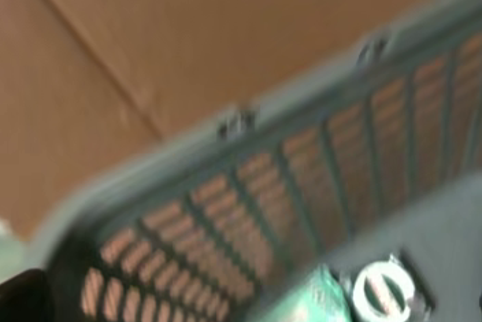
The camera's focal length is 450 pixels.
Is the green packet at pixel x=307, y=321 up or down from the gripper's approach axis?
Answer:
down
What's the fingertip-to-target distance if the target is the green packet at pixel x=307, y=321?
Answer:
35.2 centimeters
